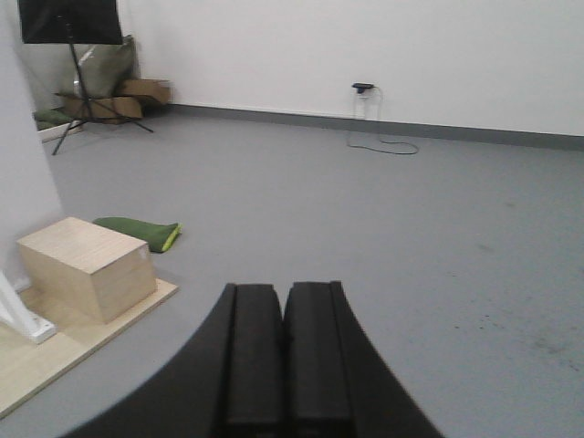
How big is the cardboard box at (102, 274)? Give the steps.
True size ~ 54.2 cm
Edge pixels: (19, 247), (153, 291)
Apparent size = sqrt((153 - 19)**2 + (291 - 247)**2) = 141 px
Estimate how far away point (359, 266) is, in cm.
177.2
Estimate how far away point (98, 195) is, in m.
2.677
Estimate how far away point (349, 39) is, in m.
3.222
